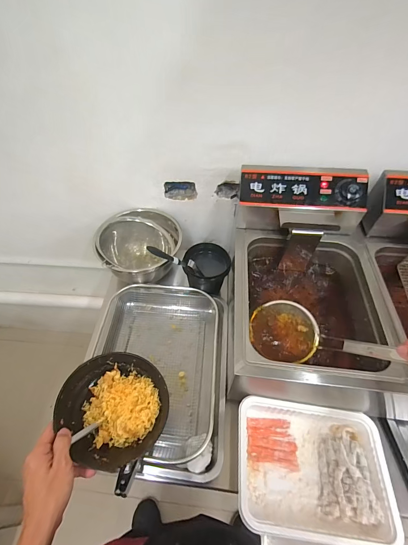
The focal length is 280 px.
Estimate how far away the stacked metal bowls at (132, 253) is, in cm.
77.6
